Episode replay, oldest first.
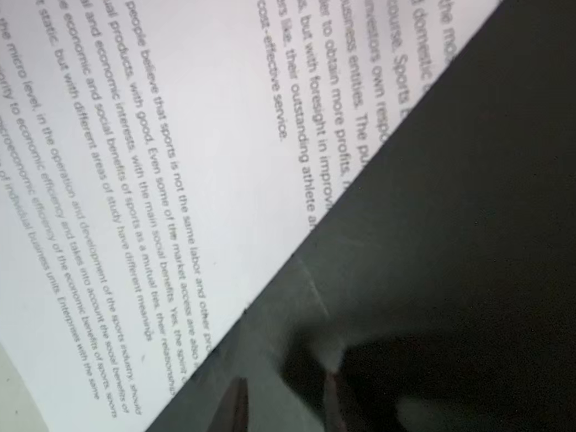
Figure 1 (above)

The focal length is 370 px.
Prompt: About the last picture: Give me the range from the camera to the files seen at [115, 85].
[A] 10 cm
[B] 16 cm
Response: A

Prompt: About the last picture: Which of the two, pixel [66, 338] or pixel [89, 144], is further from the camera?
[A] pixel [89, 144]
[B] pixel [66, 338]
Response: B

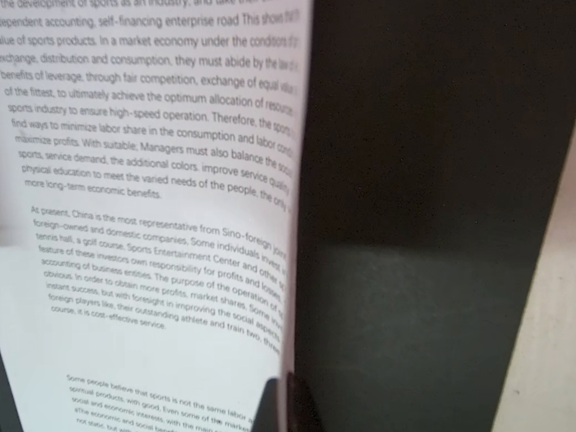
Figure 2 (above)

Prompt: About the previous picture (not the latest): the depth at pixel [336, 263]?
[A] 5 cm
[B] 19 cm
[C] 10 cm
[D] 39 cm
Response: C

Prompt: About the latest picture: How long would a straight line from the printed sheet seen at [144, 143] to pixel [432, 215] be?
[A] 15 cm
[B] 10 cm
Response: B

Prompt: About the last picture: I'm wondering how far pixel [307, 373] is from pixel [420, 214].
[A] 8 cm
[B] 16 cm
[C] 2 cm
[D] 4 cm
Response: A

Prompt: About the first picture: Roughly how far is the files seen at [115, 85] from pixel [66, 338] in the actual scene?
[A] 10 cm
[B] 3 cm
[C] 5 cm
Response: A

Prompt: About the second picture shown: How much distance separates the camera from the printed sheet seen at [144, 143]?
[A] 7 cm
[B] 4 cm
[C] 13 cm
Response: C

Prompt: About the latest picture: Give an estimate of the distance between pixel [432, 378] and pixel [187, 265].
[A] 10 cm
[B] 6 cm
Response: A

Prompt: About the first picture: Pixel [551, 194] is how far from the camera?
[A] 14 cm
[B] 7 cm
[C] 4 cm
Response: B

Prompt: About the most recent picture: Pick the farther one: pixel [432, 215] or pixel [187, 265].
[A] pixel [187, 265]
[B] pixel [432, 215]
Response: A

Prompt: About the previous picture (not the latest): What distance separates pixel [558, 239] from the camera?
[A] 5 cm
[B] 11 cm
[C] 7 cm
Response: C

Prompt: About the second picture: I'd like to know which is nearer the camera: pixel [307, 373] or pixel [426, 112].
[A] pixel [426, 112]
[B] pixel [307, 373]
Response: A

